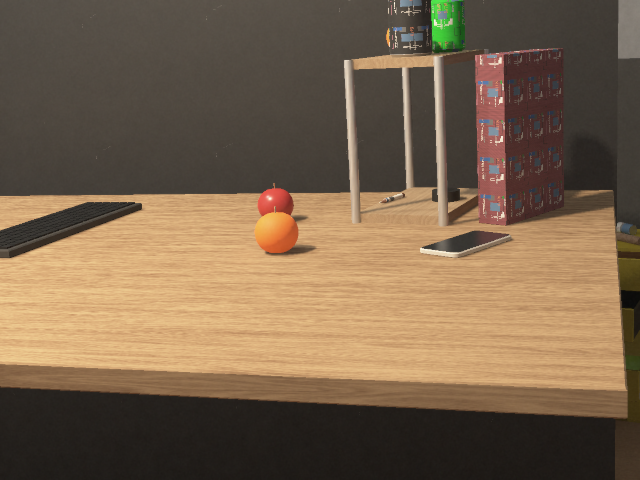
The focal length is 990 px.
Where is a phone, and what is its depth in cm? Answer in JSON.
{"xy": [465, 244], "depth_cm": 149.8}
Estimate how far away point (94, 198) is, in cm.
219.4
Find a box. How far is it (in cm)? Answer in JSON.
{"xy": [519, 134], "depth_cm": 165.7}
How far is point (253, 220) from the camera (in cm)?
183.1
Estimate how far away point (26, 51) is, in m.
2.443
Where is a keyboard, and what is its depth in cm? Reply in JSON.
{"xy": [60, 225], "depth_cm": 179.9}
